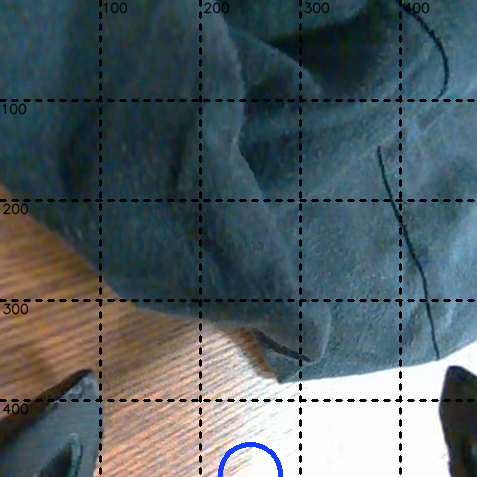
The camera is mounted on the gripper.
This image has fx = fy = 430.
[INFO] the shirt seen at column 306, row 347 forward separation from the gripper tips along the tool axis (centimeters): 1.2
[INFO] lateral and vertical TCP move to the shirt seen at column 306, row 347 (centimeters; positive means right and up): [+0.9, +0.3]
